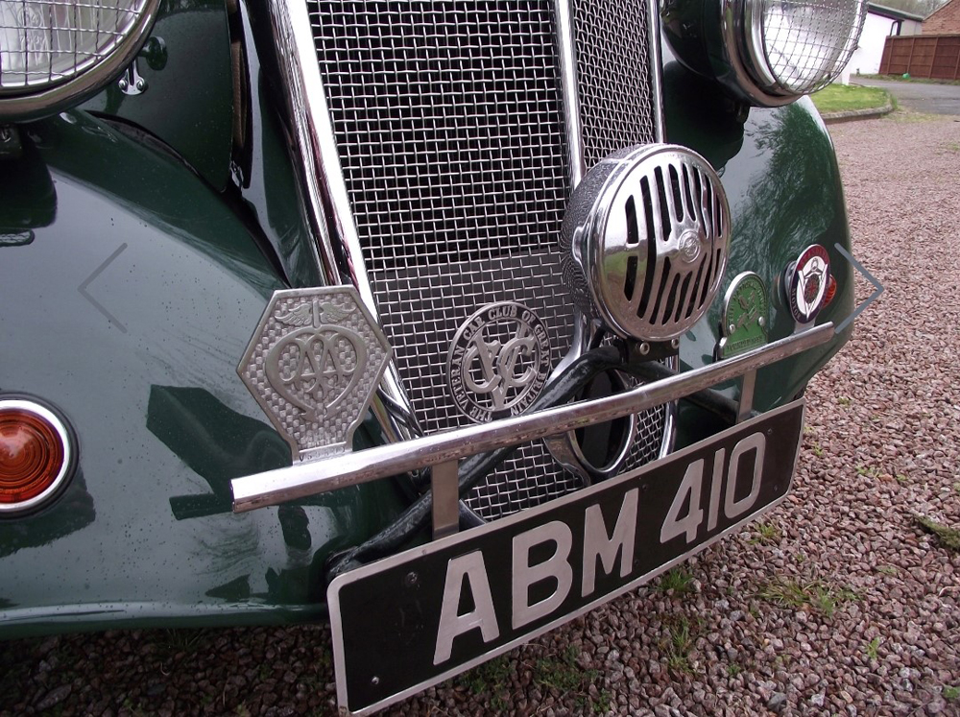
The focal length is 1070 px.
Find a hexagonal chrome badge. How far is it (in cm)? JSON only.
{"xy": [316, 367], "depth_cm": 73.8}
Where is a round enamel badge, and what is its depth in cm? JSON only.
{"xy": [498, 362], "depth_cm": 96.0}
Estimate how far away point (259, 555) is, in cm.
79.5
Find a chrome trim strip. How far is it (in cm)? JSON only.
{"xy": [499, 429], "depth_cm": 79.2}
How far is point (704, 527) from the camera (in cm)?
97.8
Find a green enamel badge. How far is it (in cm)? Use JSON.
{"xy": [743, 316], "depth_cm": 110.6}
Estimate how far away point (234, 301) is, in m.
0.842
